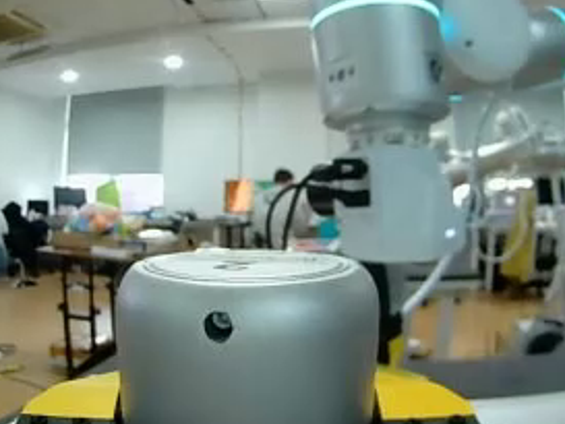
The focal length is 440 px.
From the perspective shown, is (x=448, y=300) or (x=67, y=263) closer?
(x=448, y=300)

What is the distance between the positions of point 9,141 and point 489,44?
5.837 m

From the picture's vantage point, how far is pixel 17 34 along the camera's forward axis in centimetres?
347.1

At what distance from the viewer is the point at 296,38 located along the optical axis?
3940mm

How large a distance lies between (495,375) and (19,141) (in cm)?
592.1

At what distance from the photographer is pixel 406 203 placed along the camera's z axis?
274 millimetres

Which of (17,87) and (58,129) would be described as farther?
(58,129)

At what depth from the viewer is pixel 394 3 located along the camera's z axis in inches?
10.23

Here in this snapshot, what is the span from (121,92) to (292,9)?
2737mm

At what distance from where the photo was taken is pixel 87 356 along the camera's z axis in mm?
2176

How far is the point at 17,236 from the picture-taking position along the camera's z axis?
4418mm

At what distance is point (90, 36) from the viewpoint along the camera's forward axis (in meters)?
3.807

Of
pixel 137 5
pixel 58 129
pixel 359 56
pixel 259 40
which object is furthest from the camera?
pixel 58 129

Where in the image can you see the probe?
(247,300)

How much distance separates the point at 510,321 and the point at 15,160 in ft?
18.861

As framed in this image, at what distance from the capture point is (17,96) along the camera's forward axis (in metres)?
4.866

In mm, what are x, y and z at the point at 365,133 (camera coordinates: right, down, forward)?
(56, -52, 287)

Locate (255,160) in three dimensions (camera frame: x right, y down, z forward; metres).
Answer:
(-0.312, -0.603, 5.098)
